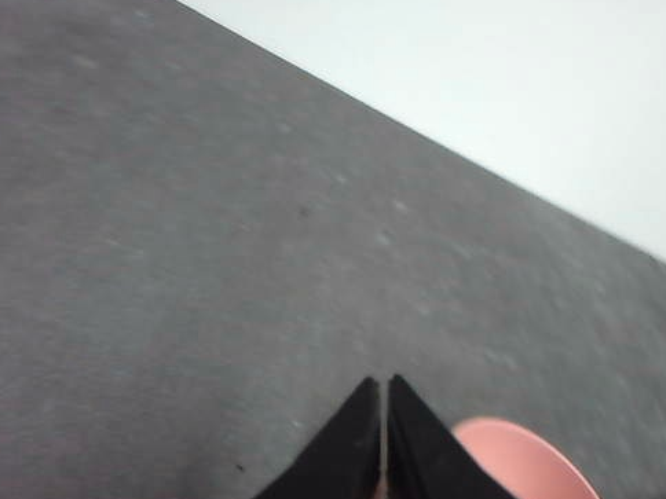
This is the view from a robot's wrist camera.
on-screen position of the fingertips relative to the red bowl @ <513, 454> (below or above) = above
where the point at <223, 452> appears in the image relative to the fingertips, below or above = below
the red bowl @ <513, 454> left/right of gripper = right
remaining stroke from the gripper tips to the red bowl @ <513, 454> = 8 inches
